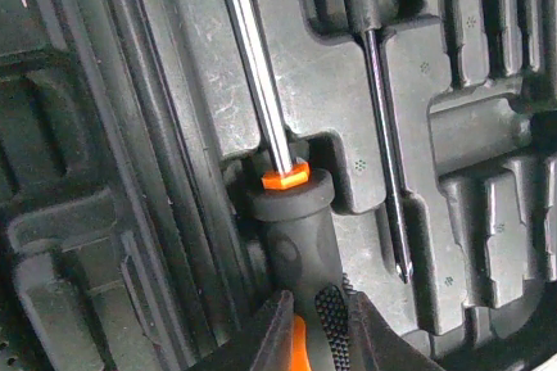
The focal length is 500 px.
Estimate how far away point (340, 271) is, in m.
0.148
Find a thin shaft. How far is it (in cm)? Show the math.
Location: (374, 60)
Edges: (371, 29), (406, 281)
Size in pixels = √((406 - 371)² + (281 - 29)²) = 254 px
True size ≈ 8.0 cm
Depth = focal length · true size / size in pixels = 500 · 8.0 / 254 = 15.7 cm
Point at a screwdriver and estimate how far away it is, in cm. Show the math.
Location: (291, 207)
Edges: (261, 190), (331, 179)
Size in pixels = √((331 - 261)² + (190 - 179)²) = 71 px
True size ≈ 1.9 cm
Depth = focal length · true size / size in pixels = 500 · 1.9 / 71 = 13.4 cm
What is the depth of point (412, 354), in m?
0.096
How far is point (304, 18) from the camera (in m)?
0.133
